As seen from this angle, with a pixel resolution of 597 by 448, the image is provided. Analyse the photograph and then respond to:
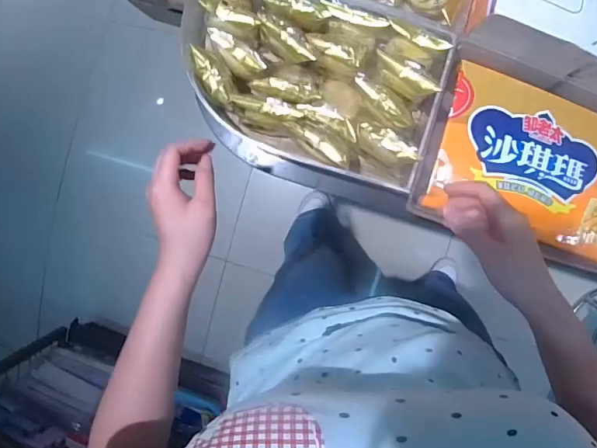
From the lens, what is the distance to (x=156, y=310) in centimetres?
39.9

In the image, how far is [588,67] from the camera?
42.3 cm

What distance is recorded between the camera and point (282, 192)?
70.15 inches

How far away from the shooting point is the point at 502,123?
1.624ft

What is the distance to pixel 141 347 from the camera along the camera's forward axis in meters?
0.40

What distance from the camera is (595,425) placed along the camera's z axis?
324mm

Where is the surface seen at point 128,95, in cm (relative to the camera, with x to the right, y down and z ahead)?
(-54.3, -40.2, 141.7)

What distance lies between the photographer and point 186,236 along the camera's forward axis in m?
0.40

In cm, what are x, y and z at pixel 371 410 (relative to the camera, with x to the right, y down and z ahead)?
(3.8, 10.1, 24.4)

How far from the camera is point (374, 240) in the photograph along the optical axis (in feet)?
4.59

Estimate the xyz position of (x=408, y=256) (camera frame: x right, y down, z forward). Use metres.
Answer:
(0.322, 0.098, 1.386)

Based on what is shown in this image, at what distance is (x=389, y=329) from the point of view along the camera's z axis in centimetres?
37.8
